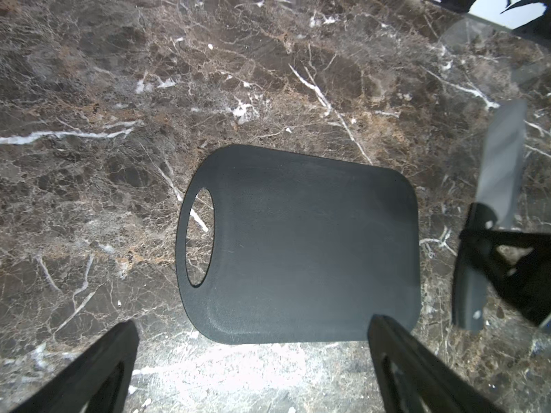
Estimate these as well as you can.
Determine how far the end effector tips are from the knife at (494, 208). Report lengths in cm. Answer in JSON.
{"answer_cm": 32.5}
